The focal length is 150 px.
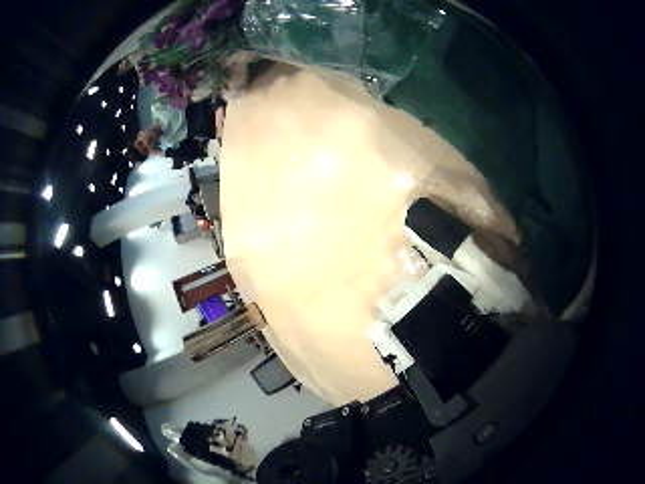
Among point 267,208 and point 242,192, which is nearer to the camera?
point 267,208

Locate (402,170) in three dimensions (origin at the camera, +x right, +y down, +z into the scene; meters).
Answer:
(0.042, -0.034, 0.067)

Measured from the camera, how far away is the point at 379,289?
0.10 metres

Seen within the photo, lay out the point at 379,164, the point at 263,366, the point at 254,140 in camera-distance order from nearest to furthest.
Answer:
1. the point at 379,164
2. the point at 254,140
3. the point at 263,366

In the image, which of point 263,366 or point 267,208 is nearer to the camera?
point 267,208

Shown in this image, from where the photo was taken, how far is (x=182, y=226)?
126.83 inches

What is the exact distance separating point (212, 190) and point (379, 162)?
342.2 centimetres

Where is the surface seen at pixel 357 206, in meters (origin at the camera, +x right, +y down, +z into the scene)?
(0.025, -0.020, 0.093)

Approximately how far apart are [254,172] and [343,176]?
14.1 cm

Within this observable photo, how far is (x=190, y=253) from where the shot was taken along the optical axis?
3443 mm

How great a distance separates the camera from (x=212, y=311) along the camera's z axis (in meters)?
1.58

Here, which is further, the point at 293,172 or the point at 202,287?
the point at 202,287

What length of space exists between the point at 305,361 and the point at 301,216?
376 millimetres

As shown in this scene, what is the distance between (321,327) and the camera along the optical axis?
0.595 feet

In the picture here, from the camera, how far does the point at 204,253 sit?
3.67m

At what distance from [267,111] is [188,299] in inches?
183.48

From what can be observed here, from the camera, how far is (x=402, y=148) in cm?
6.2

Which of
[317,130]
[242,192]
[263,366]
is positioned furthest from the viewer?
[263,366]

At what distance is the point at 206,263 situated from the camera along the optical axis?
358.5cm

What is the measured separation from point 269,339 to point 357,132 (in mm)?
796

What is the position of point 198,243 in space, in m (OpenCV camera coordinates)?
(-3.453, 0.137, 3.692)

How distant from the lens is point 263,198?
0.606 ft
